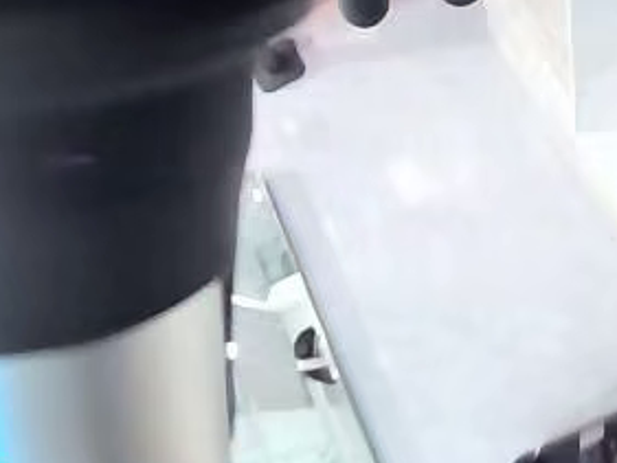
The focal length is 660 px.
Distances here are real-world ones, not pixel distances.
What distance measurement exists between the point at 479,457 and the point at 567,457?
76mm

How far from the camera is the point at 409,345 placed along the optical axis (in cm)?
63.2

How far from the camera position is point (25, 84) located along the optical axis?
0.177ft

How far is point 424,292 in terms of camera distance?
64.0 centimetres

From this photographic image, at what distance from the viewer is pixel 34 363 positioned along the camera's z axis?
0.07 m

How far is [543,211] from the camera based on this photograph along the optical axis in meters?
0.62

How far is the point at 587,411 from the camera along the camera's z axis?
56.3cm

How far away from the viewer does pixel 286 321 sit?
68.3 cm

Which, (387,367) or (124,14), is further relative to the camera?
(387,367)

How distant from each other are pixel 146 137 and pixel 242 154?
19 millimetres

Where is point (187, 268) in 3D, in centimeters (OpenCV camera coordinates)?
(-1.3, 0.4, 7.4)

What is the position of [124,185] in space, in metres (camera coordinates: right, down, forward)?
(-0.017, -0.005, 0.064)

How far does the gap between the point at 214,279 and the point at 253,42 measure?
3.0cm

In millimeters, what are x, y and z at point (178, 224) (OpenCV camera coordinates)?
(-13, -1, 70)

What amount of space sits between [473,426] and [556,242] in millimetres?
182

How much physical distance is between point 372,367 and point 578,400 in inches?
7.33

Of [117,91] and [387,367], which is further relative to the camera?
[387,367]

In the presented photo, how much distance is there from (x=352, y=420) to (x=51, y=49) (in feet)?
2.01

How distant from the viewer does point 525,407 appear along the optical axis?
582 mm

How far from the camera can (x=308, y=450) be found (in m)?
0.64
